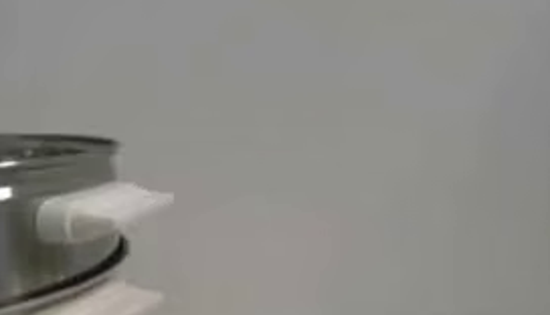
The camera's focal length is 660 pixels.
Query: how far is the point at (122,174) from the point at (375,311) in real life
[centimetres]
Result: around 30.1 cm
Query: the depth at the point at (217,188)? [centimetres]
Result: around 68.3 cm
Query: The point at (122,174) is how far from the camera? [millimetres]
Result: around 687 mm
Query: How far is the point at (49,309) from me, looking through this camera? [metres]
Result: around 0.342 m
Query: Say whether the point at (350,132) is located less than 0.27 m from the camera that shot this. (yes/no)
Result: no
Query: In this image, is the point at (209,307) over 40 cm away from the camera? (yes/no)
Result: yes
